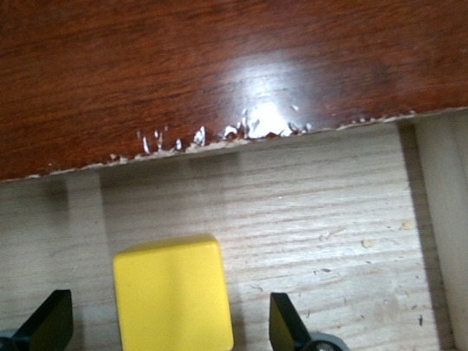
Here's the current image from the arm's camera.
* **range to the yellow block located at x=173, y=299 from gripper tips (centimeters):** 1.6
